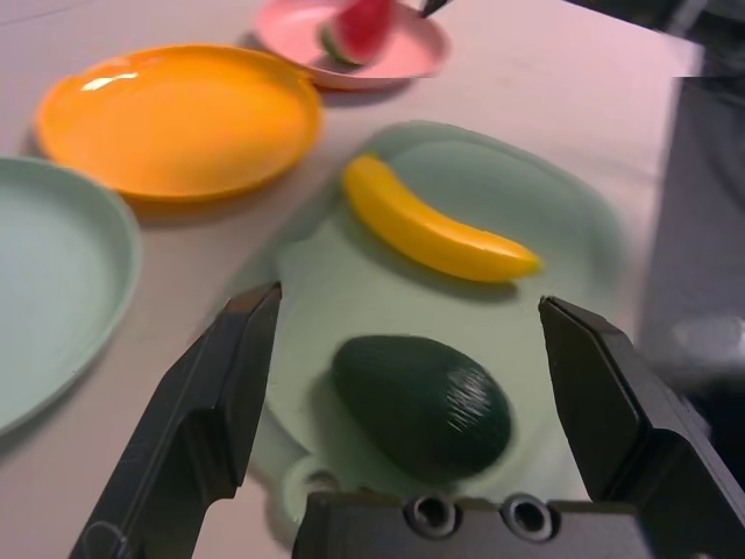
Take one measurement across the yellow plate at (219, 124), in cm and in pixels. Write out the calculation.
Physical size ~ 20.1 cm
Edges: (34, 124), (320, 124)
Apparent size = 320 - 34 = 286 px
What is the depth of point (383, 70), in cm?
45.3
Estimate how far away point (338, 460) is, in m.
0.221
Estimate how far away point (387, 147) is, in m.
0.389
